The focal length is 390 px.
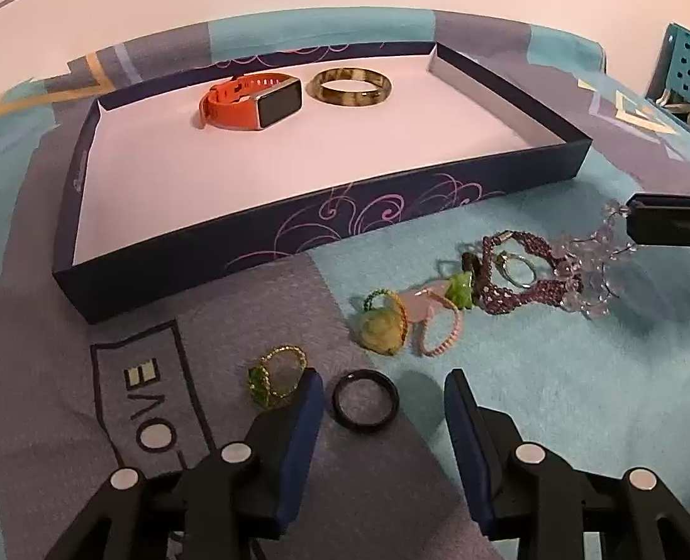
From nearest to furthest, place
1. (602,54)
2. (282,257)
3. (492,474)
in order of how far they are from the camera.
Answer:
1. (492,474)
2. (282,257)
3. (602,54)

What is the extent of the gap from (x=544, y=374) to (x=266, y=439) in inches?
4.22

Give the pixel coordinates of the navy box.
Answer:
[318,229]

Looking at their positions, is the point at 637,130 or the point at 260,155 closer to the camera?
the point at 260,155

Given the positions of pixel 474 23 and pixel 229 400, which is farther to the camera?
pixel 474 23

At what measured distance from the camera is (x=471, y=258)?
0.506ft

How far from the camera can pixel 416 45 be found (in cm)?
29.9

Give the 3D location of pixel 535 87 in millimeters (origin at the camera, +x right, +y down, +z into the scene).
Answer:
(193, -204, 331)

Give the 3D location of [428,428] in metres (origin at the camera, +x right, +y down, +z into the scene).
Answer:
(0.027, 0.050, 0.120)

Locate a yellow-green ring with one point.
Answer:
(380,328)

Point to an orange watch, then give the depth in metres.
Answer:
(248, 102), 0.215 metres

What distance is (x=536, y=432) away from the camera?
0.387ft

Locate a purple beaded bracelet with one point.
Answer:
(525, 287)

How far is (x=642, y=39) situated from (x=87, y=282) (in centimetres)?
94.9

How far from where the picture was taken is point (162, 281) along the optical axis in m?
0.142

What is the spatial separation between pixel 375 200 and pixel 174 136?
0.155 m

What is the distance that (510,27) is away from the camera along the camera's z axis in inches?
15.96

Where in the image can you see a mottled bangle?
[351, 87]

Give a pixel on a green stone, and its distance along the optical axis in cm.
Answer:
(277, 374), 13.2 cm

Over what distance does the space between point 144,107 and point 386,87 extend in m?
0.186

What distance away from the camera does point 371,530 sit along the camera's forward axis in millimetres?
98

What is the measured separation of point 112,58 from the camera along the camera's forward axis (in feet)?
0.877

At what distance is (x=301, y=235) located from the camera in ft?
0.522
